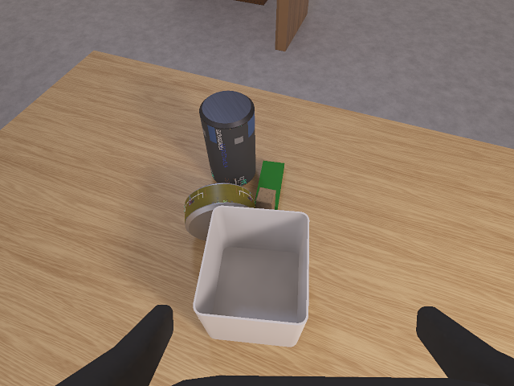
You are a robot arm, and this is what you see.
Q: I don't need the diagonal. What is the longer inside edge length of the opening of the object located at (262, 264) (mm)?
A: 107
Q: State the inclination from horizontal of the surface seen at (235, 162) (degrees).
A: 90
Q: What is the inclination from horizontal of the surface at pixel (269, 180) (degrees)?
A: 0
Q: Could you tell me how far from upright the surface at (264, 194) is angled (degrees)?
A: 90
